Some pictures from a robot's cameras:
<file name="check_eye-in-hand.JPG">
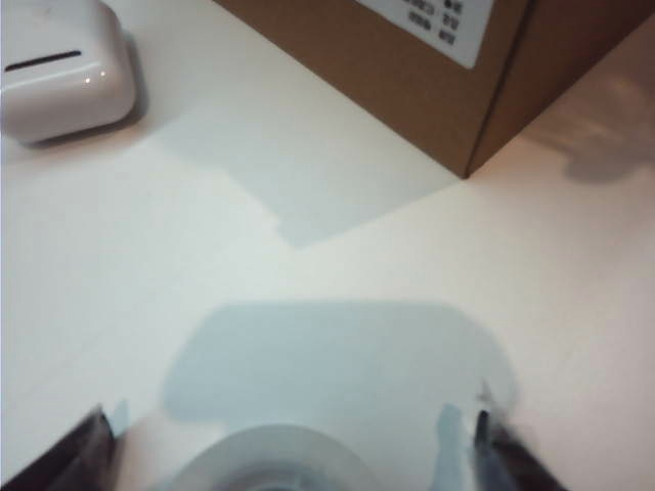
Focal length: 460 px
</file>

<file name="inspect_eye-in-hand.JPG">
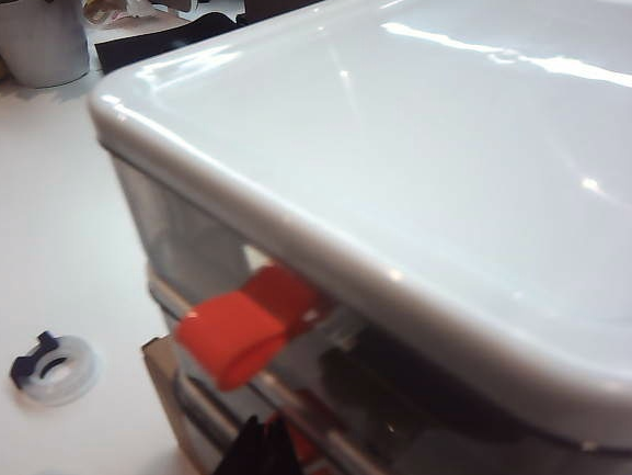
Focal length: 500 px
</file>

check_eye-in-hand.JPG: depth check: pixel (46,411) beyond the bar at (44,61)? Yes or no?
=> No.
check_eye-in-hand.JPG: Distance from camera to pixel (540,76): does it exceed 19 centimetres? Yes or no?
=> No.
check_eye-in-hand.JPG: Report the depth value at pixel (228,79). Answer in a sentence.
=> The depth of pixel (228,79) is 15.2 centimetres.
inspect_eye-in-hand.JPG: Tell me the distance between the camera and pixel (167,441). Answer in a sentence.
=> Relative to the camera, pixel (167,441) sits at a depth of 31.3 centimetres.
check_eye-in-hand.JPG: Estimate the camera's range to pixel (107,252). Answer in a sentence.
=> Pixel (107,252) has a depth from the camera of 12.1 centimetres.
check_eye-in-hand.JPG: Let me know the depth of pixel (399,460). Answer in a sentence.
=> The photo places pixel (399,460) at a depth of 9.9 centimetres.
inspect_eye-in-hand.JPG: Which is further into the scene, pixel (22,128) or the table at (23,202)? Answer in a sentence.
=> Of pixel (22,128) and the table at (23,202), the one sitting further away is pixel (22,128).
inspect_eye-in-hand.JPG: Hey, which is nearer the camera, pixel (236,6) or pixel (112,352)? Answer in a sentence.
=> Between pixel (236,6) and pixel (112,352), the one more in the foreground is pixel (112,352).
